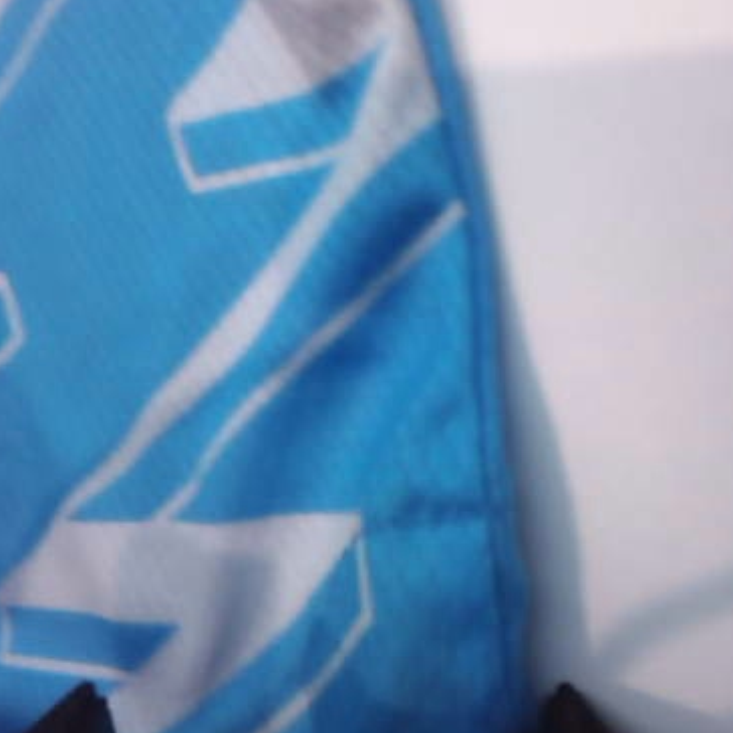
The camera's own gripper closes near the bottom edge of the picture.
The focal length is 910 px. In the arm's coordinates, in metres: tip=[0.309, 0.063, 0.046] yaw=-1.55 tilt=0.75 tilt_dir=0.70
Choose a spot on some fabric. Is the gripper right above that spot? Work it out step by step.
Fabric: at (133, 377)
Where the gripper would land: (438, 664)
Error right in the image ≈ -0.056 m
Error up in the image ≈ 0.034 m
Image right, in the arm's axes = (cos(yaw), sin(yaw)) = (cos(-1.55), sin(-1.55)) = (0.021, -1.000)
Image up, in the arm's axes = (-sin(yaw), cos(yaw)) = (1.000, 0.021)
Move = error right × image right + error up × image up = -0.056 × (0.021, -1.000) + 0.034 × (1.000, 0.021) = (0.033, 0.057) m
Target = tip + move = (0.309, 0.063) + (0.033, 0.057) = (0.342, 0.120) m
Length of the move = √(0.033² + 0.057²) = 0.066 m
Lined up (within 0.02 m)? 0.066 ≥ 0.02, so no
